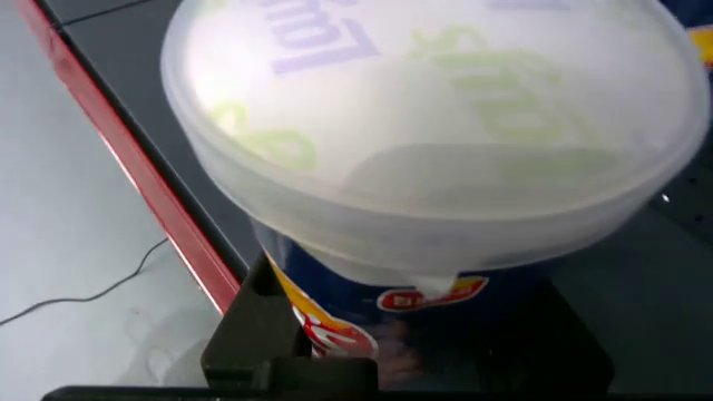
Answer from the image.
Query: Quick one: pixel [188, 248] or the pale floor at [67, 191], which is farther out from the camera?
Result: the pale floor at [67, 191]
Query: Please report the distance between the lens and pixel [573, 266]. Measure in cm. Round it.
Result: 27 cm
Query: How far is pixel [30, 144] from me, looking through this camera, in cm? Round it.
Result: 130 cm
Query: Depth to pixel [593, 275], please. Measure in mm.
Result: 267 mm
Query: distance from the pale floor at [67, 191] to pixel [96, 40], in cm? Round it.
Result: 109 cm
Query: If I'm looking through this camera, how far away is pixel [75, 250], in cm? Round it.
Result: 113 cm
